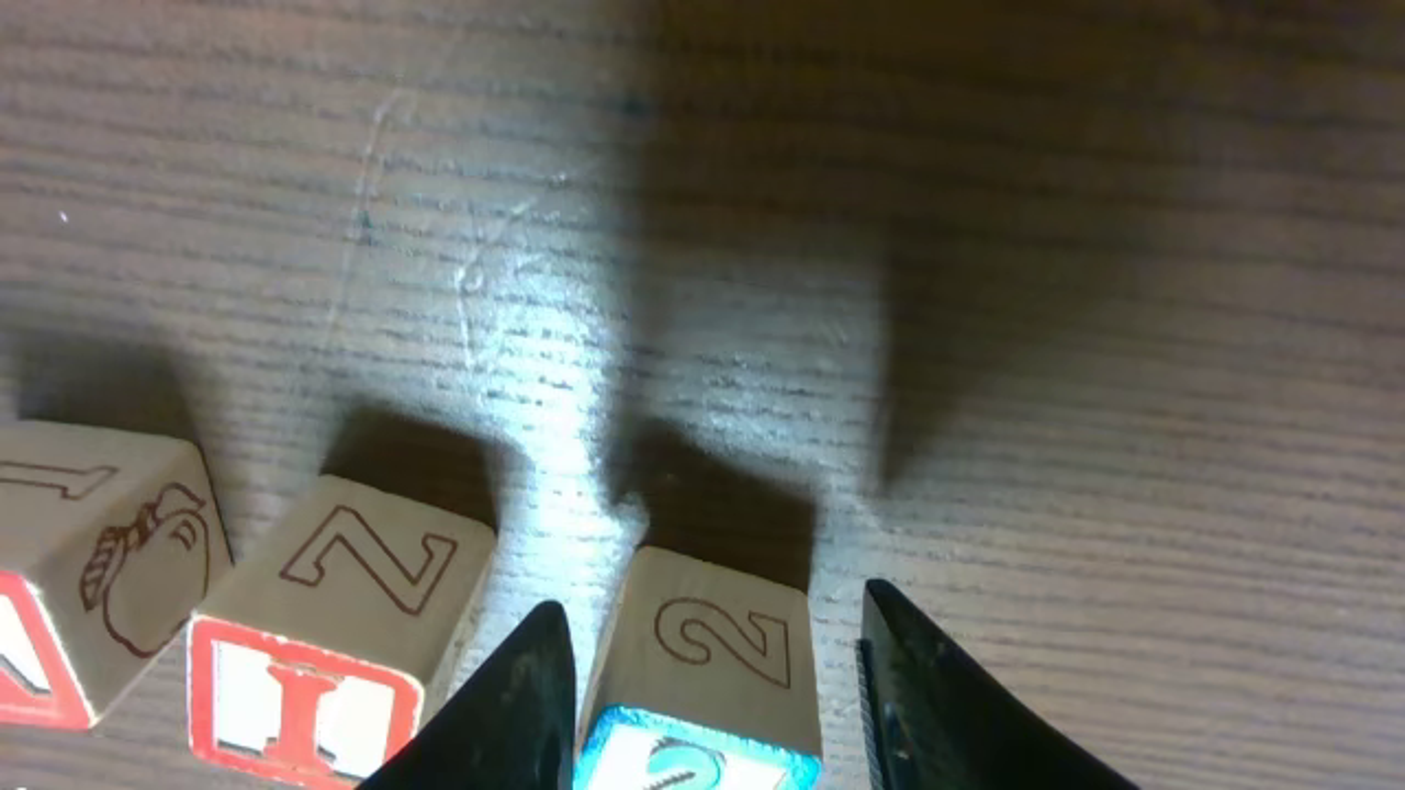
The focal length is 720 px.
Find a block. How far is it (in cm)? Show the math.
Position in the image: (115, 549)
Opposite edges: (115, 431), (115, 701)
Apparent size = 701 - 431 = 270 px
Actual size: about 3.9 cm
Depth = focal length * actual size / apparent size = 720 * 3.9 / 270 = 10.4 cm
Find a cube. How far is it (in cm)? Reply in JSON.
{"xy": [323, 626], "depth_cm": 8.9}
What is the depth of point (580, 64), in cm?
8.1
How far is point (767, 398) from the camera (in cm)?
9.9
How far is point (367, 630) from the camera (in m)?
0.09
